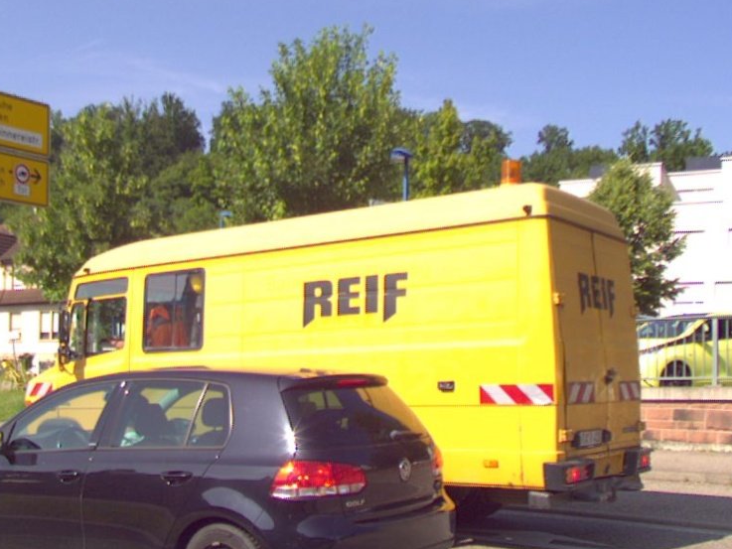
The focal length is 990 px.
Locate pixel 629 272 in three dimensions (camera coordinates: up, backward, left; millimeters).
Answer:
(-5, -8835, -2201)

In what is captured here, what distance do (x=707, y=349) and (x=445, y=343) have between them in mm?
10796

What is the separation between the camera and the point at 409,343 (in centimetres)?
784

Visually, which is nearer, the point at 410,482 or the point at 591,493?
the point at 410,482

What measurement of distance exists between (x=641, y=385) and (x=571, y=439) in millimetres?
1595

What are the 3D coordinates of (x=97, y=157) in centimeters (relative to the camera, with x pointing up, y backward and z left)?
(360, -3075, 847)

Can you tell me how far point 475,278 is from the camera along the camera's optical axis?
766 cm

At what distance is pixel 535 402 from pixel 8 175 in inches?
518

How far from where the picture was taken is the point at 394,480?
5.13 meters

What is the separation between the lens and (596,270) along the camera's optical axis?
26.4 feet

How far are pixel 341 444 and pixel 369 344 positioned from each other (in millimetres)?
3057

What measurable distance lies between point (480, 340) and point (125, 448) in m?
3.00

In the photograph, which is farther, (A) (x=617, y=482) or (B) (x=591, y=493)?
(A) (x=617, y=482)

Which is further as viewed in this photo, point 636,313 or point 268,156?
point 268,156

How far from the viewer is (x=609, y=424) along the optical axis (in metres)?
7.82

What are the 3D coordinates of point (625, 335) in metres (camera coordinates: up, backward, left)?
(-0.50, -8.47, -2.09)

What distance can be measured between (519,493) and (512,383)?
101cm

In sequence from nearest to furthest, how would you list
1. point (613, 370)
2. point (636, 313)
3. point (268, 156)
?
point (613, 370)
point (636, 313)
point (268, 156)

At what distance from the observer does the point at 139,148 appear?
30859 millimetres

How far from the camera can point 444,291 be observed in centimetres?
775

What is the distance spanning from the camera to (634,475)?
8.38 m

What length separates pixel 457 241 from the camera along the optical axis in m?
7.78

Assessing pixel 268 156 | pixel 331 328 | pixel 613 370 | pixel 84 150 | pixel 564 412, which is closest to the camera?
pixel 564 412
